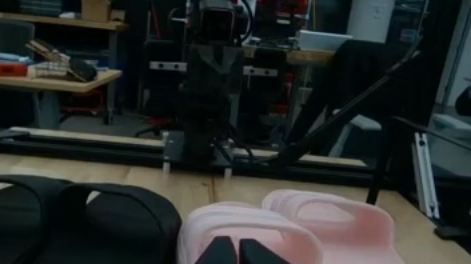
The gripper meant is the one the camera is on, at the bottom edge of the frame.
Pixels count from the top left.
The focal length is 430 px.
1. Say whether the pink slide at (231,219) is less than 28 centimetres from the pincer tips. Reply YES or NO.
YES
